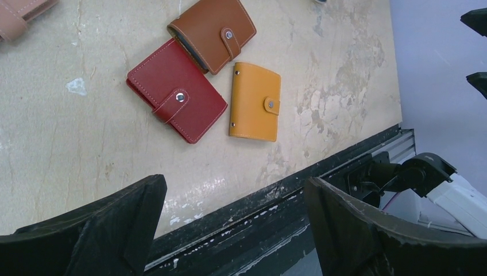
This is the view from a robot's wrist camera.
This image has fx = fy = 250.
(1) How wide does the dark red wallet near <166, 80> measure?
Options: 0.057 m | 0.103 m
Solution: 0.103 m
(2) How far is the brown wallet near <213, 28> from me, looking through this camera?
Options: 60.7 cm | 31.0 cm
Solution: 31.0 cm
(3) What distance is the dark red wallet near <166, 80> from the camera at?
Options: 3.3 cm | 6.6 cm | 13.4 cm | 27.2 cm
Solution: 27.2 cm
